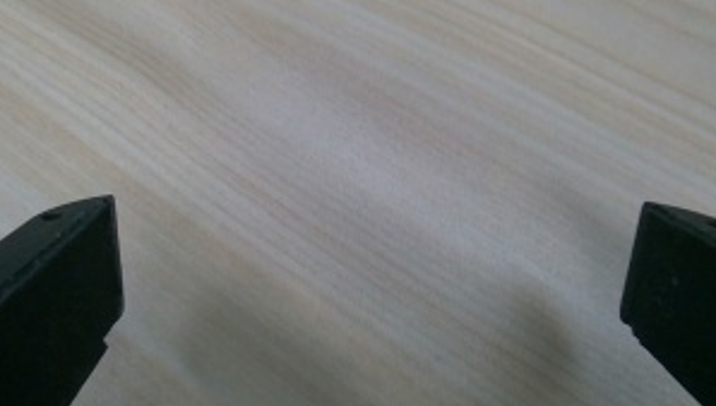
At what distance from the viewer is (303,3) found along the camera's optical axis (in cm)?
13.7

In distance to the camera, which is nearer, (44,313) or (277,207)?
(44,313)

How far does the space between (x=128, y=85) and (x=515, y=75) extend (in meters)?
0.10

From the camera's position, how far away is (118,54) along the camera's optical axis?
128 mm

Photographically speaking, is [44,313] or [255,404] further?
[255,404]

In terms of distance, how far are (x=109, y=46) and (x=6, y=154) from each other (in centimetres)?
3.7

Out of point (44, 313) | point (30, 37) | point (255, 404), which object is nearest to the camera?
point (44, 313)

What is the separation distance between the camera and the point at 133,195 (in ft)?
0.38

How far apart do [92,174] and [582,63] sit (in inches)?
4.90

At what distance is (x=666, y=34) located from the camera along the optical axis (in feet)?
0.47

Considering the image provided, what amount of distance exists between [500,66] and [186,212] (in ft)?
0.28

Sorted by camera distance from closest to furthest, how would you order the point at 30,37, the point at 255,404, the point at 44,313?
the point at 44,313, the point at 255,404, the point at 30,37

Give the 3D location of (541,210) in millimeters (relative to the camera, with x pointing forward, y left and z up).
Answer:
(122, -42, -1)

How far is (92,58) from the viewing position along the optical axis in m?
0.13

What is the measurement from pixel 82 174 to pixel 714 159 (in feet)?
0.49

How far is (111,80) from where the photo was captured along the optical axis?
0.12 m

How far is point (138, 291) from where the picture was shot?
0.11 metres

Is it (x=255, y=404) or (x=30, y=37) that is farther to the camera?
(x=30, y=37)

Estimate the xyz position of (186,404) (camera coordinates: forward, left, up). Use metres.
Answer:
(0.103, 0.034, -0.040)

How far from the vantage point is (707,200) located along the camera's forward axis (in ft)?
0.41

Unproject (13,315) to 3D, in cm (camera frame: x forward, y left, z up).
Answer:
(5.7, 3.9, -1.3)

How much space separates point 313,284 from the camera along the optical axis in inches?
4.43

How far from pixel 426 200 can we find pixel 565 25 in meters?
0.06
